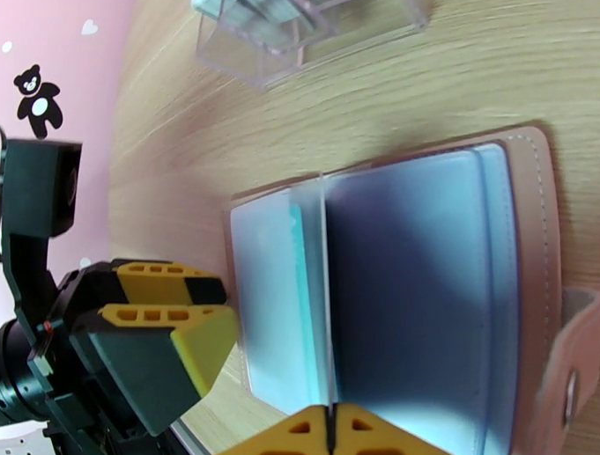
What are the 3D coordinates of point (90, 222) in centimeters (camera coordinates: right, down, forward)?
(-37.7, -1.1, 58.1)

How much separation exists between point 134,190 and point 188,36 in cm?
19.3

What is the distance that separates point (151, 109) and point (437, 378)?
0.356 m

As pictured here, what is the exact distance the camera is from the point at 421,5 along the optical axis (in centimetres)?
10.4

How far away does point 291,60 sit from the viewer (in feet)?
0.499

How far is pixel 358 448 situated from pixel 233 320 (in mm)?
112

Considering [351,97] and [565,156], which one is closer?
[565,156]

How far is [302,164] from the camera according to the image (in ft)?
0.505

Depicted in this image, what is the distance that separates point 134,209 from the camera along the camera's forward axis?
0.393 m

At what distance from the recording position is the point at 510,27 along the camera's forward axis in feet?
0.265

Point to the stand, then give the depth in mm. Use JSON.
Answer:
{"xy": [316, 12], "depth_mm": 105}

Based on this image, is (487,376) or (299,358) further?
(299,358)

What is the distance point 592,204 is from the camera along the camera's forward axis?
0.068 metres

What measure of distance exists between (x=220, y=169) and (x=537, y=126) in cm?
17.3

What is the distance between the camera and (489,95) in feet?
0.293

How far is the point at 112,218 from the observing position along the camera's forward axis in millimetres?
522

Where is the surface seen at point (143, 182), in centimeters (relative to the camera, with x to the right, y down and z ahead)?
(-16.4, -4.7, 35.8)

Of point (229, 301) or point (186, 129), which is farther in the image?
point (186, 129)
